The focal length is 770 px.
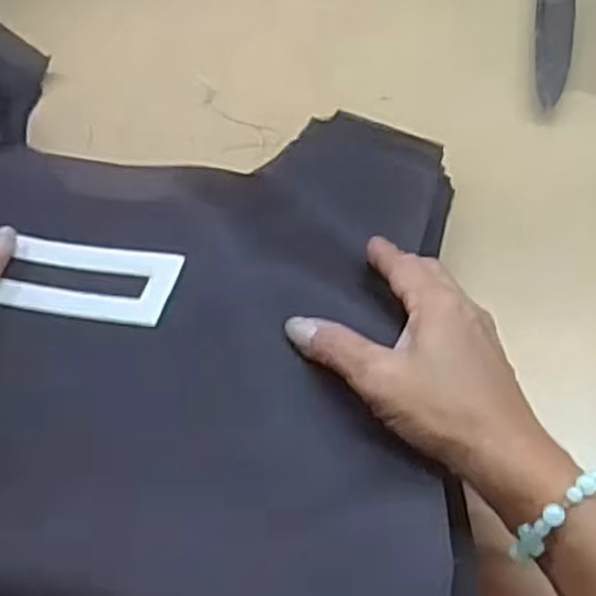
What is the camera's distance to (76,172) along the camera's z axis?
0.45 metres

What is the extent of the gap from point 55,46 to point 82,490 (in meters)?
0.34

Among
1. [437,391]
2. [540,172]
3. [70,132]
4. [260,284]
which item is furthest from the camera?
[70,132]

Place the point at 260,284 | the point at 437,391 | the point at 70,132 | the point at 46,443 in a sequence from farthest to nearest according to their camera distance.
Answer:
the point at 70,132 → the point at 260,284 → the point at 46,443 → the point at 437,391

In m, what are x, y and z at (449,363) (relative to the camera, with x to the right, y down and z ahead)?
(0.061, 0.027, 0.303)

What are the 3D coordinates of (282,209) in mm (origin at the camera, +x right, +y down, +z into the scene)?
(-7, -44, 402)

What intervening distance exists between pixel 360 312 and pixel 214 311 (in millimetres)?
68

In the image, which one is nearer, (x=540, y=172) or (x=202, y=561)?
(x=202, y=561)

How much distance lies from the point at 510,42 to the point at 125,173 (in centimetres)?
26.2

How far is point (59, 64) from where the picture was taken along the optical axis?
0.54 m

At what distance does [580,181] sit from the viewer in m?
0.46

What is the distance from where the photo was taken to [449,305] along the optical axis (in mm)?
321

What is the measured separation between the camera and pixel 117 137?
51.3cm

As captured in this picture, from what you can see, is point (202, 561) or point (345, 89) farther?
point (345, 89)

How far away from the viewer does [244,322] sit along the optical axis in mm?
361

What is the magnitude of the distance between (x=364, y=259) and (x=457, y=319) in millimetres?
79

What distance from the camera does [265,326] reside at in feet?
1.18

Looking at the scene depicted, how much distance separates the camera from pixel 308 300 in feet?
1.21

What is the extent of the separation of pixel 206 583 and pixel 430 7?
1.369 ft

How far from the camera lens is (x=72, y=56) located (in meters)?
0.54

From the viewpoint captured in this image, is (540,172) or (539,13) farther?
(539,13)

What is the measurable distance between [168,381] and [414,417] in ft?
0.38

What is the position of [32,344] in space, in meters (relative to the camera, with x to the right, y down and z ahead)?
(-0.120, 0.023, 0.368)
